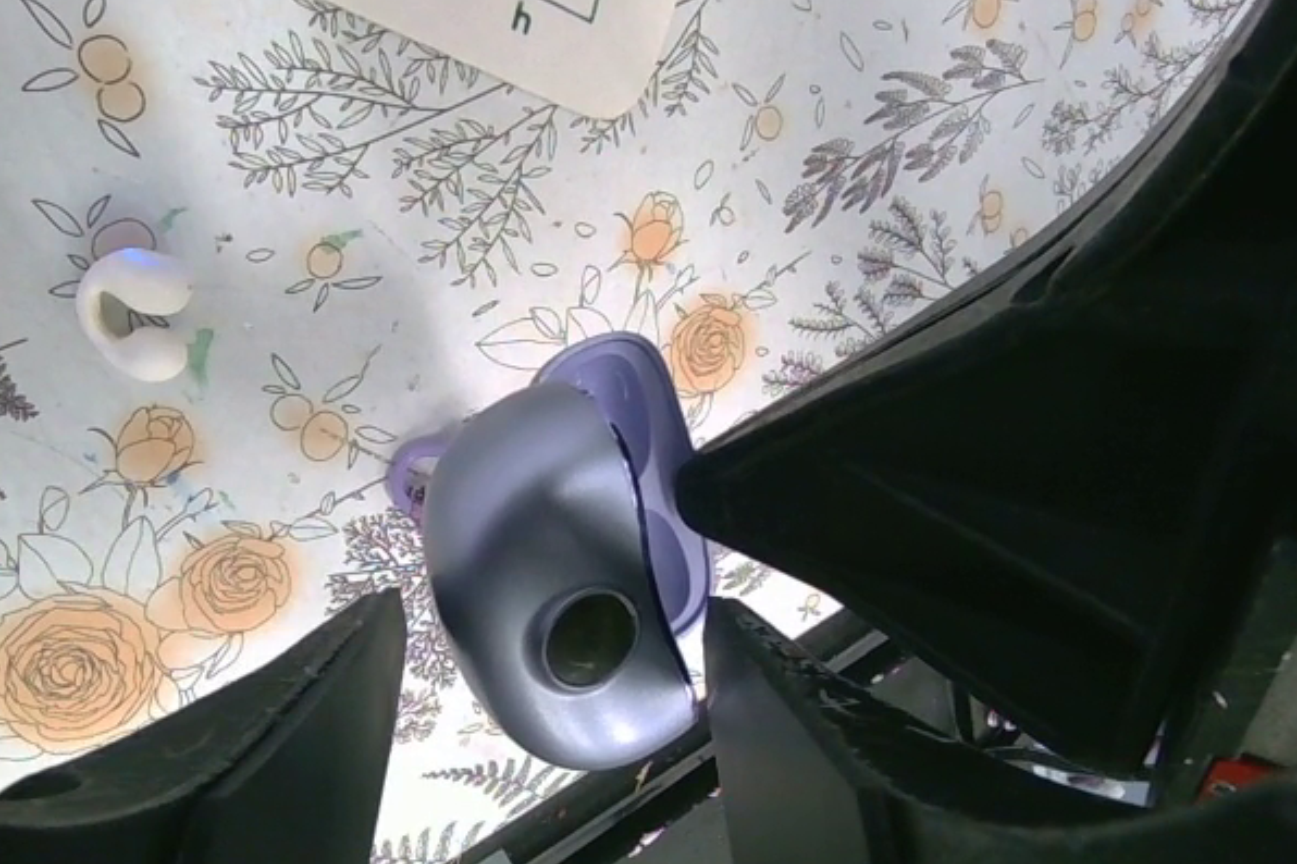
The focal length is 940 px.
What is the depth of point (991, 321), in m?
0.108
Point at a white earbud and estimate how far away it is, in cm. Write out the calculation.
Pixel: (133, 275)
Opposite edges: (127, 374), (135, 248)
Size in pixels = √((135 - 127)² + (374 - 248)²) = 126 px
Physical size ≈ 2.6 cm
Depth = focal length × physical size / size in pixels = 940 × 2.6 / 126 = 19.4 cm
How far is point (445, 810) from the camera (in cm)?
28.0
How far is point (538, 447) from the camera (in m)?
0.128
